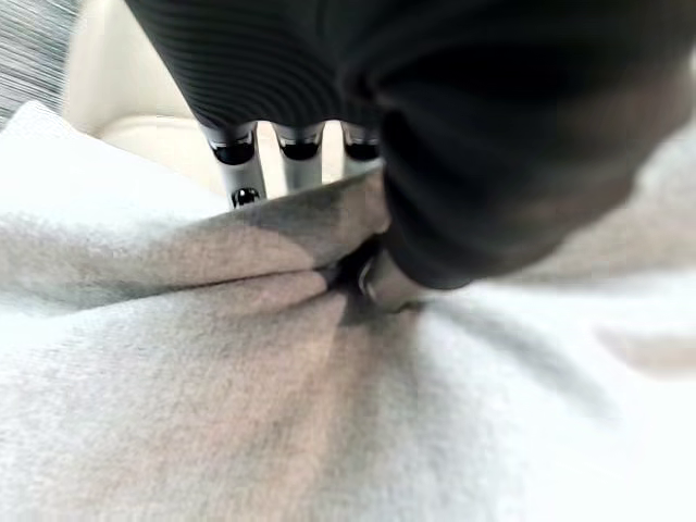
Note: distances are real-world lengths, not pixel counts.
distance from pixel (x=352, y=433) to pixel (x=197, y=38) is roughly 93 mm
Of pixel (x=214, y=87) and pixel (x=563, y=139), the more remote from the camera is pixel (x=214, y=87).
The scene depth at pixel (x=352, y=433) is 85 mm.
